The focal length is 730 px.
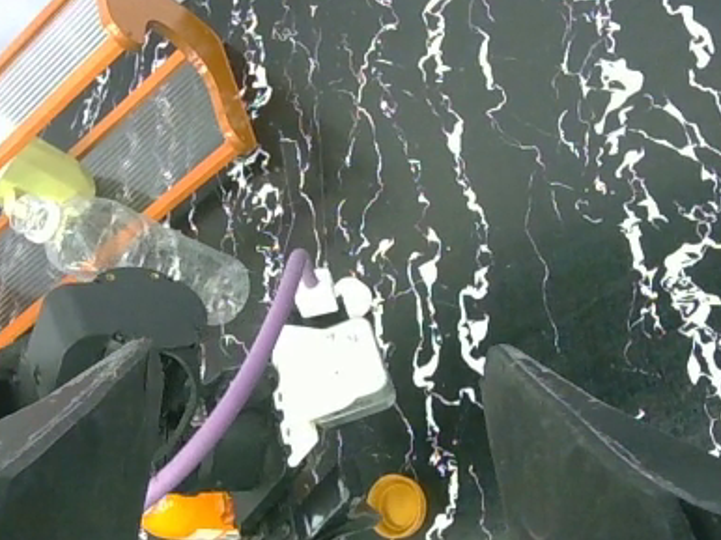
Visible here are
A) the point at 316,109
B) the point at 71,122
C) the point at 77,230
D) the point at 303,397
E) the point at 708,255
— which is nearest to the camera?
the point at 303,397

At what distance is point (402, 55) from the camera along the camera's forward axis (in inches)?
24.99

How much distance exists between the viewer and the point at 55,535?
3.66 inches

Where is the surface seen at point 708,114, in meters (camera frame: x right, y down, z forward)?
(0.220, -0.098, 0.472)

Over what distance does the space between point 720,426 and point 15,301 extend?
2.452 feet

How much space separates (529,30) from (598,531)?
1.760 ft

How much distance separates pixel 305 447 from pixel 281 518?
0.065 meters

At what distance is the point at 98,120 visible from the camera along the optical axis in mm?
881

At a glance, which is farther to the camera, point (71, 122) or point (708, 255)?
point (71, 122)

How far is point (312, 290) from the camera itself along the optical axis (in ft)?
1.148

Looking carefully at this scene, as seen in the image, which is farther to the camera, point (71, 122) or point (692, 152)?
point (71, 122)

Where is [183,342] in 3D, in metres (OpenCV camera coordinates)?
(-0.079, 0.032, 0.321)

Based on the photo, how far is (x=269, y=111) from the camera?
2.319 feet

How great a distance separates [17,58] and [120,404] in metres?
0.697

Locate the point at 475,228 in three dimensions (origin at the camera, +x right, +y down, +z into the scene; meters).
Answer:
(0.083, -0.030, 0.538)

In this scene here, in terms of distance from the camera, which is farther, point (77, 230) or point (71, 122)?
point (71, 122)

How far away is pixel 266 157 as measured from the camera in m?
0.689

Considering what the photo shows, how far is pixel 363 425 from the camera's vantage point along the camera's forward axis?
0.536m

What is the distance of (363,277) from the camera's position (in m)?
0.579

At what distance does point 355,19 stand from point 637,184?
0.325 metres

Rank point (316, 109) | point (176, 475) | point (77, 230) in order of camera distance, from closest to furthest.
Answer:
point (176, 475) → point (77, 230) → point (316, 109)

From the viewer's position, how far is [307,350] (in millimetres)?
351

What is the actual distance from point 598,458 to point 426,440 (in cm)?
42.6
